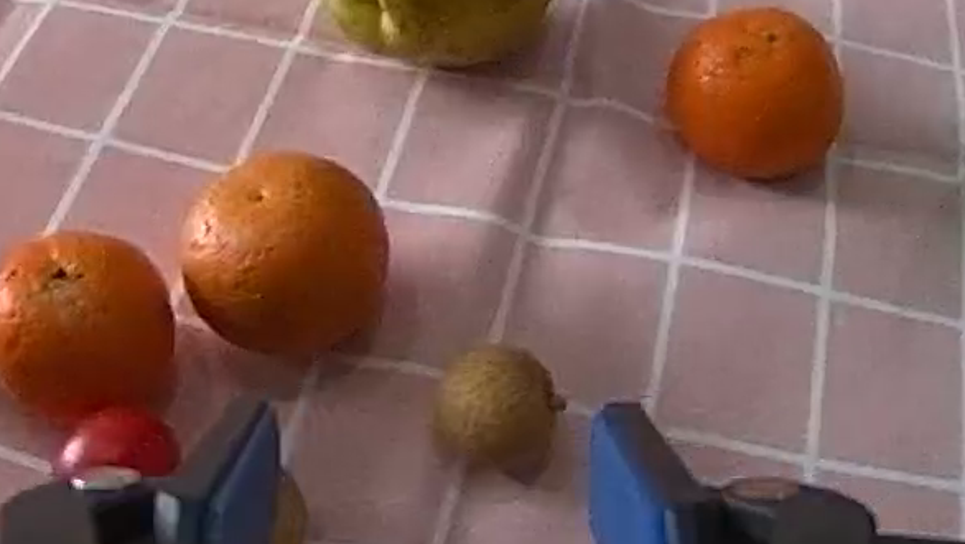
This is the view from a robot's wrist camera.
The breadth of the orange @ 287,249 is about 4.5 centimeters.
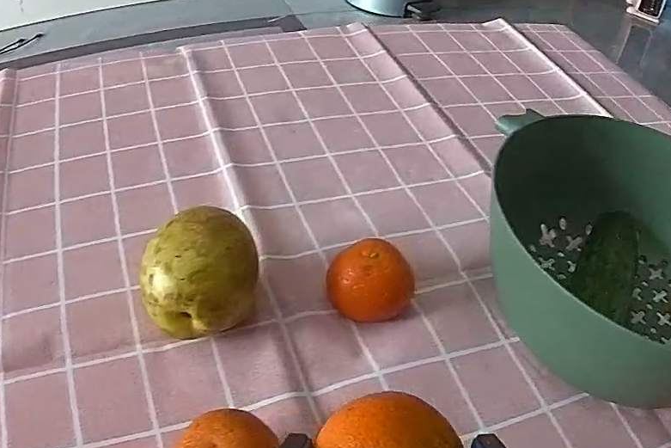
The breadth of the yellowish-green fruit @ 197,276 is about 5.9 centimeters.
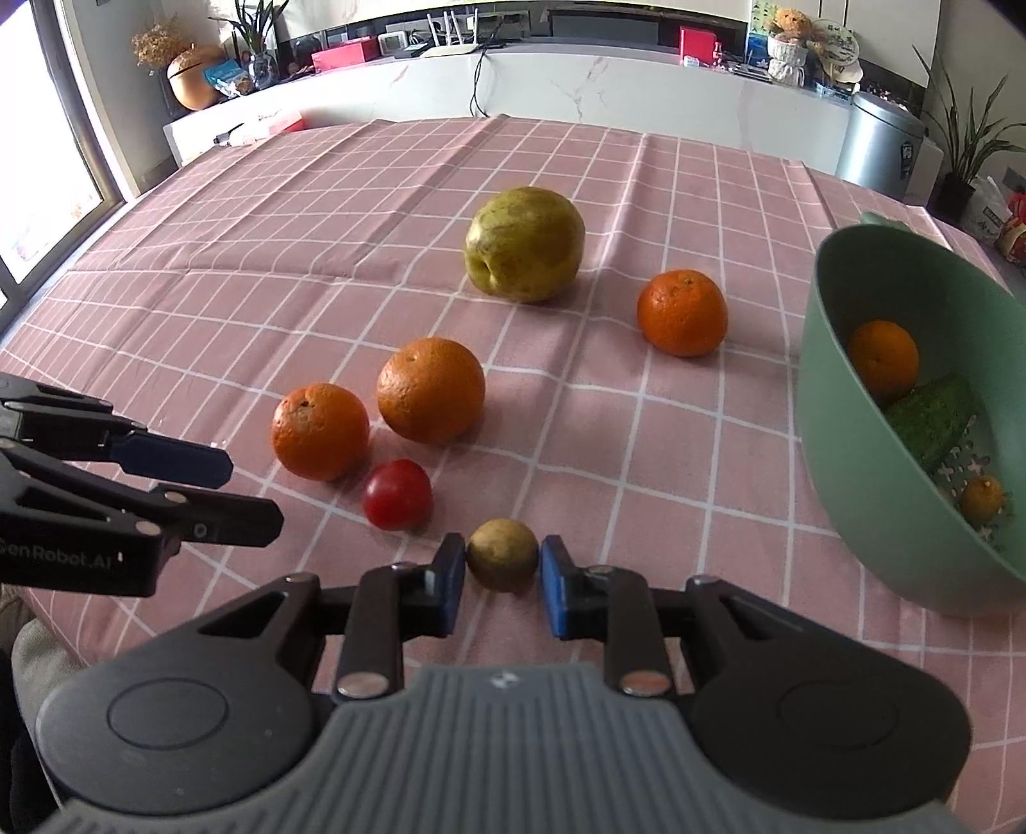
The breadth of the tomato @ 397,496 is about 2.7 centimeters.
